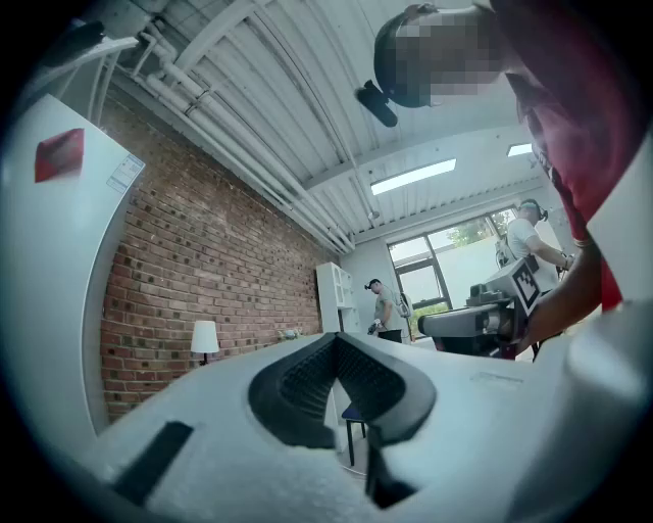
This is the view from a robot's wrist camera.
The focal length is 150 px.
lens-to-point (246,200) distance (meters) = 1.43
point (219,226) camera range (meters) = 1.10
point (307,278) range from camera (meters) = 2.09
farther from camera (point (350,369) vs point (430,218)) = point (430,218)
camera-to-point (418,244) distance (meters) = 3.05
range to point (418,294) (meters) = 2.79
